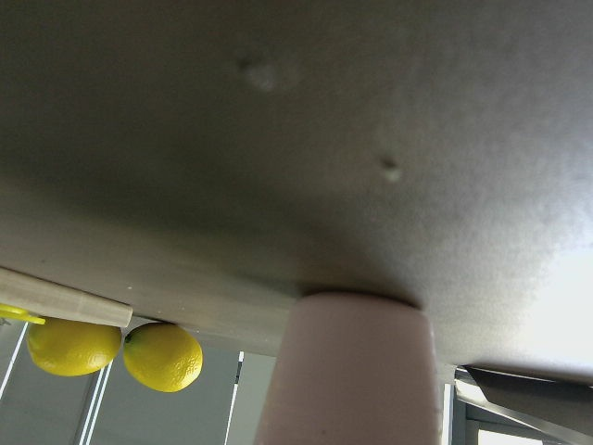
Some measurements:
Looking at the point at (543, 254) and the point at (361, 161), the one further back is the point at (543, 254).
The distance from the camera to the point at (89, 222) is 125 mm.
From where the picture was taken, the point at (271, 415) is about 141 mm away.
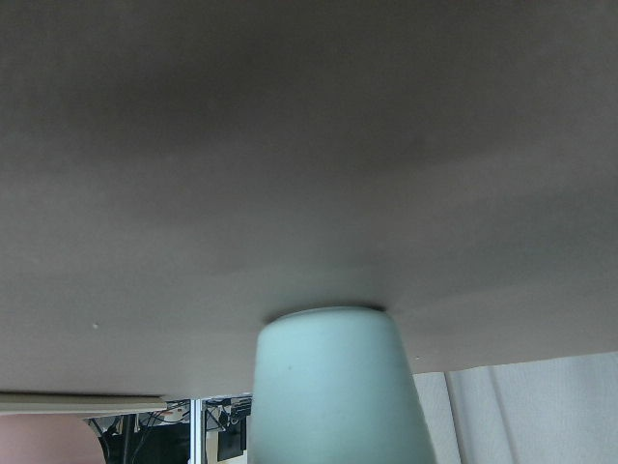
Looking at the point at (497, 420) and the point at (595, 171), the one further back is the point at (497, 420).
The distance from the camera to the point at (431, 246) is 113 mm.
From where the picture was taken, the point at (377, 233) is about 101 mm away.
